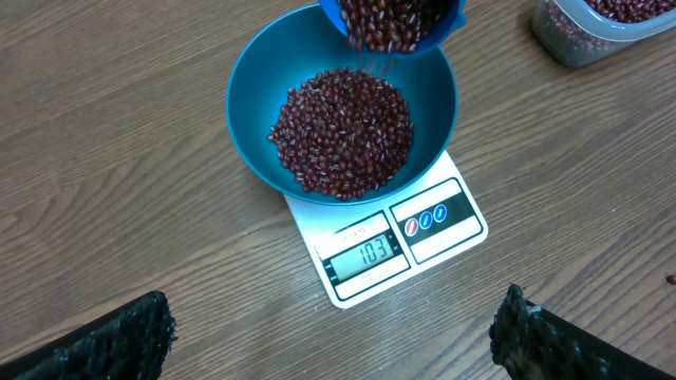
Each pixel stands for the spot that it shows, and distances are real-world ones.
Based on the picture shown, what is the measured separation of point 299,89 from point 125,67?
0.220m

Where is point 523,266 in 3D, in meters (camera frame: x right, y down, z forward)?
(0.165, 0.068, 0.305)

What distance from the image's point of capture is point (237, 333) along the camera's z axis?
296mm

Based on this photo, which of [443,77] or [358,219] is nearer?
[443,77]

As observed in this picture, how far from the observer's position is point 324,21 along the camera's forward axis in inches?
11.10

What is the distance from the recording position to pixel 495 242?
312 mm

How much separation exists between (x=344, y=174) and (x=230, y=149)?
133mm

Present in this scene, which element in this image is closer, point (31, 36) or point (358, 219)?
point (358, 219)

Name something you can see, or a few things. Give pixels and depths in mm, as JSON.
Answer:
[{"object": "bowl", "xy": [255, 96], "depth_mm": 283}, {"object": "display", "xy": [364, 253], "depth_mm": 296}, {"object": "scoop", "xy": [396, 22], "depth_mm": 205}, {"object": "scale", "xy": [444, 226], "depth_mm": 301}]

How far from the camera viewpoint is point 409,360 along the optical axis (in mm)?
286

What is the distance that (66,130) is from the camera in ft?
1.183

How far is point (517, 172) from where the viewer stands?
1.086 ft

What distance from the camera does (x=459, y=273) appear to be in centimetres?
30.5

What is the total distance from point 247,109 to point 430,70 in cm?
14.9

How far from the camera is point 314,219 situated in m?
0.303

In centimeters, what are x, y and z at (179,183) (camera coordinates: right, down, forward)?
(-15.9, -0.8, 33.9)
